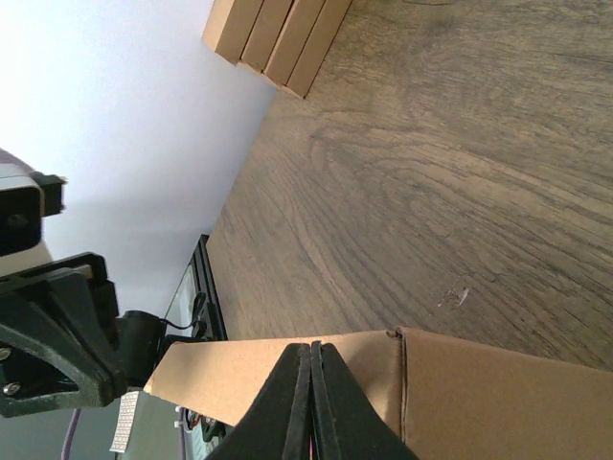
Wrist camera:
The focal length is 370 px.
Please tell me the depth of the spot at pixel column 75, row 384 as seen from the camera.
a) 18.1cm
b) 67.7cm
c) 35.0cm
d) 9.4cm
a) 18.1cm
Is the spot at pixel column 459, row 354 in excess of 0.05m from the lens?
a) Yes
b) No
a) Yes
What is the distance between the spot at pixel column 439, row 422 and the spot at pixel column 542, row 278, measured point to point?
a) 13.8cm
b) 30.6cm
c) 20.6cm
a) 13.8cm
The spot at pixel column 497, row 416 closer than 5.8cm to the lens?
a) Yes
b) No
b) No
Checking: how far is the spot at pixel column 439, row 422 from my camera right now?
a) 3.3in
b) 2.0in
a) 3.3in
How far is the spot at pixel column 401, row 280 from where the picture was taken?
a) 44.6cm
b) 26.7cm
b) 26.7cm
